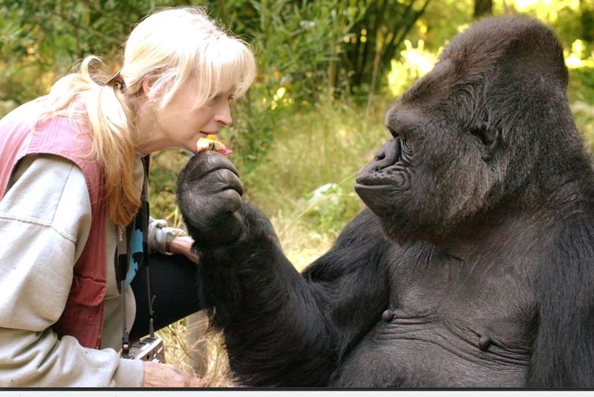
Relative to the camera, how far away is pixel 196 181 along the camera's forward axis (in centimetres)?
251

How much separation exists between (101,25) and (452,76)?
3.91 metres

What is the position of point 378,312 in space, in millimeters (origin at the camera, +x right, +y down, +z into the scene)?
(295, 413, 2824)

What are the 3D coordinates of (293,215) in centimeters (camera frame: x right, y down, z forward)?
(-2, 11, 520)

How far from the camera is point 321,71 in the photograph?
6.26 m

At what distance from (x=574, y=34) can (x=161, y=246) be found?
1211cm

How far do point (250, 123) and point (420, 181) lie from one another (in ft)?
9.63

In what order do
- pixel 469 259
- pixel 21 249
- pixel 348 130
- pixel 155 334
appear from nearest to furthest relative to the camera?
pixel 21 249 → pixel 469 259 → pixel 155 334 → pixel 348 130

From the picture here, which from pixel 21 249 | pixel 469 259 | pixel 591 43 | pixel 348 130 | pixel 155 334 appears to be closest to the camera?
pixel 21 249

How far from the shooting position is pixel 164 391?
7.20 ft

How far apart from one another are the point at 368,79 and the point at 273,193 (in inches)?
182

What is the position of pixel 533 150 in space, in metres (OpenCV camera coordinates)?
(0.71, -0.15, 2.36)

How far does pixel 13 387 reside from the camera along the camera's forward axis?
2.15 metres

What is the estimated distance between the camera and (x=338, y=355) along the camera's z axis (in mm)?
2852

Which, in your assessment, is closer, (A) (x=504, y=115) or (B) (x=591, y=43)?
(A) (x=504, y=115)

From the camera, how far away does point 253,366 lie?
283 centimetres

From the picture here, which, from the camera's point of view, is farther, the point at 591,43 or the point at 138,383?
the point at 591,43

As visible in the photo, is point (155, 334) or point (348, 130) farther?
point (348, 130)

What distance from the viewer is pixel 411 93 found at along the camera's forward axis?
2510mm

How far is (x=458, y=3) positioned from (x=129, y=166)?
12.8 meters

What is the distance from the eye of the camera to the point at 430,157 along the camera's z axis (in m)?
2.43

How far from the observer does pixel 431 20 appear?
13.1m

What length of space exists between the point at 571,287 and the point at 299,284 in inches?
37.9
